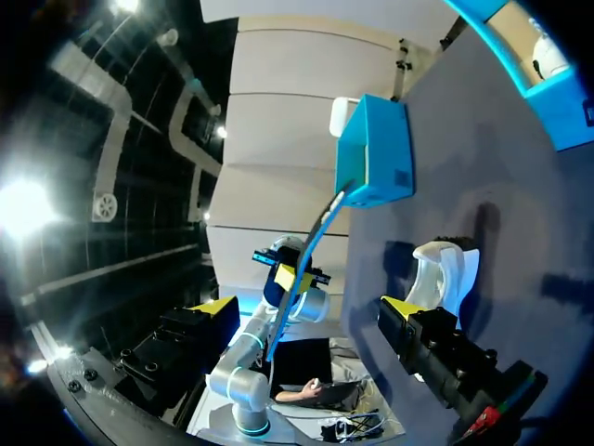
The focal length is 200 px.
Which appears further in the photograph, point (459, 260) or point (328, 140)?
point (328, 140)

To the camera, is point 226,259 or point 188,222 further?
point 188,222

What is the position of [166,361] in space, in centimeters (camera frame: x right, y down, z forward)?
(-5.0, 4.6, 4.2)

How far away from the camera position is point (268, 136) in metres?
1.85

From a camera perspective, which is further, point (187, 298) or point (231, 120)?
point (187, 298)

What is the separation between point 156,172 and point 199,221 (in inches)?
99.90

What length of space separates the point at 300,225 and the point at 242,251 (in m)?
0.62

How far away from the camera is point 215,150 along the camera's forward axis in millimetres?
5199

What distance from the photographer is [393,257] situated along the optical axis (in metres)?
0.56

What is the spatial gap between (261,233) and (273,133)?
1043 millimetres

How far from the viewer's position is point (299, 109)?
69.35 inches

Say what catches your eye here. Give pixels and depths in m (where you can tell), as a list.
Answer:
- insole (313, 242)
- shoe (446, 269): 0.242 m

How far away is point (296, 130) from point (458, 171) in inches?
72.64

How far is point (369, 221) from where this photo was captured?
0.78 metres

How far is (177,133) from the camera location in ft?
12.18

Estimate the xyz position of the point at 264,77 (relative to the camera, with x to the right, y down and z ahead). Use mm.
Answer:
(-467, -1572, 1554)

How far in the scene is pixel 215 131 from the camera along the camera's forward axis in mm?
4876

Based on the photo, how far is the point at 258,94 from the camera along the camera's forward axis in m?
1.66
